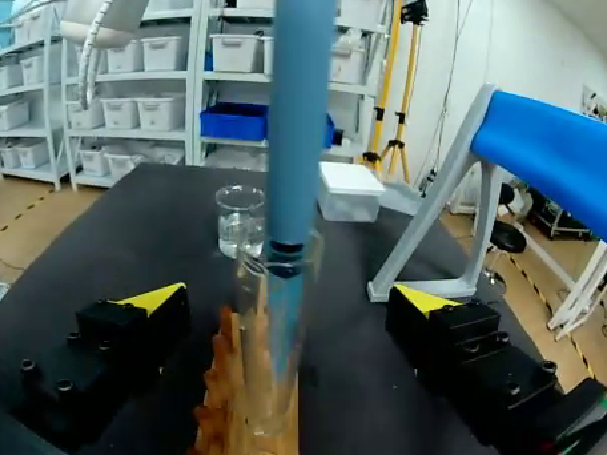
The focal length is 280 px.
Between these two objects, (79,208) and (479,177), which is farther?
(479,177)

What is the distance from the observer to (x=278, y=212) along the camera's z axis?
0.068 metres

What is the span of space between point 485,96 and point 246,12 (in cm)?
161.6

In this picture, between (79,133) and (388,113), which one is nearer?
(79,133)

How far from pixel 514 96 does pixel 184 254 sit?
0.426 m

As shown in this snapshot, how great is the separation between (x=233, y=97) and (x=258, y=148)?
480mm

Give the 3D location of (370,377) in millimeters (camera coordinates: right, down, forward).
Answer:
(66, 148, 242)

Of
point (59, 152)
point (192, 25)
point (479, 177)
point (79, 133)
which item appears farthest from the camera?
point (479, 177)

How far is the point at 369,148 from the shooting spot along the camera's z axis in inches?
67.14

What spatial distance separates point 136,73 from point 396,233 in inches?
72.42

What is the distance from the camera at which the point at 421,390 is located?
0.226 meters

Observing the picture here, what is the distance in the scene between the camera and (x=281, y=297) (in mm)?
71

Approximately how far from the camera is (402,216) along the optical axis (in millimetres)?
539

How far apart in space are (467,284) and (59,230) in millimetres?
2140

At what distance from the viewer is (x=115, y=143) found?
1.892 metres

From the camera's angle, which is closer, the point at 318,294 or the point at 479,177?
the point at 318,294

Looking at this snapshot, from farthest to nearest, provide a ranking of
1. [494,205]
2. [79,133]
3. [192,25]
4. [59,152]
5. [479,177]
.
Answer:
[479,177], [59,152], [79,133], [192,25], [494,205]

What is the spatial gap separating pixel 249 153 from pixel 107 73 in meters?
1.270

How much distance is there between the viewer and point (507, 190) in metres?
1.429

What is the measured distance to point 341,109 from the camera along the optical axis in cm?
212.5

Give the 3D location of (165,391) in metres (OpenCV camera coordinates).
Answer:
(-0.117, 0.151, 0.196)

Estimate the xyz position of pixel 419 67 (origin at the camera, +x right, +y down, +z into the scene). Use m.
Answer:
(1.009, -1.311, 1.941)

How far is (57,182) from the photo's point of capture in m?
1.754
